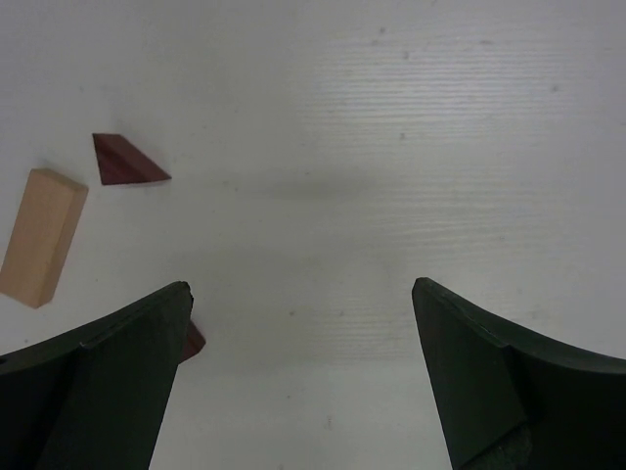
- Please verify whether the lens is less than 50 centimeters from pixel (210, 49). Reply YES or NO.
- YES
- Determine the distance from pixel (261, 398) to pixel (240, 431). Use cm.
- 3.3 centimeters
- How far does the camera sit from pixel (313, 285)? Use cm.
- 24.8 centimeters
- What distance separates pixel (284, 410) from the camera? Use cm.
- 27.1 centimeters
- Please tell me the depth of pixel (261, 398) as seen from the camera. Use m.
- 0.270 meters
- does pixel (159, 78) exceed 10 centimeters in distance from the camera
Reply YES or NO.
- YES
